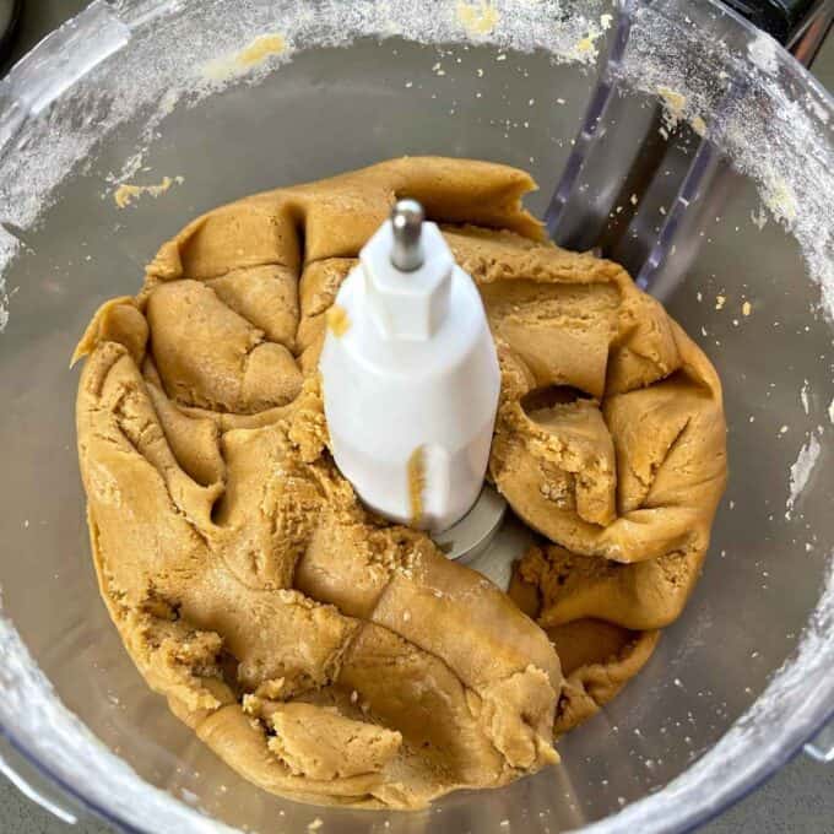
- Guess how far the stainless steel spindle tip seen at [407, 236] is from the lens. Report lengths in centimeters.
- approximately 31.3 centimeters
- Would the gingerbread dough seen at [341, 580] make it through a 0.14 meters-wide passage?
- no
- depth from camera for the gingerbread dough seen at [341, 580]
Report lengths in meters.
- approximately 0.401 meters
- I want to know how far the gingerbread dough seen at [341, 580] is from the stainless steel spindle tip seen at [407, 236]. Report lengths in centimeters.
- approximately 12.1 centimeters
